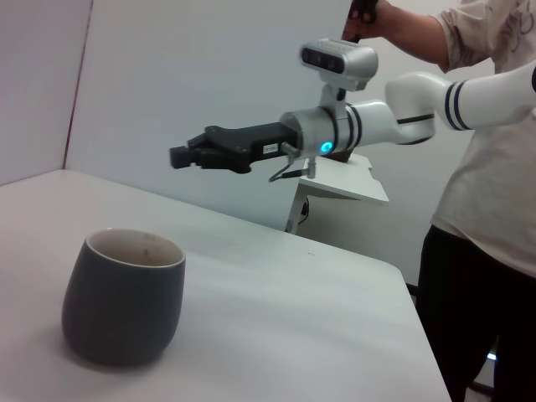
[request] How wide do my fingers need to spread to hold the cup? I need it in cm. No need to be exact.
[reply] 9 centimeters.
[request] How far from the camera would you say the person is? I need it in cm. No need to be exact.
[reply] 85 centimeters.
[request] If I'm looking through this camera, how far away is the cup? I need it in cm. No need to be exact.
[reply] 38 centimeters.
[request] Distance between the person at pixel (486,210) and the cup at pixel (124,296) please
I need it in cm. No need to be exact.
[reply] 67 centimeters.
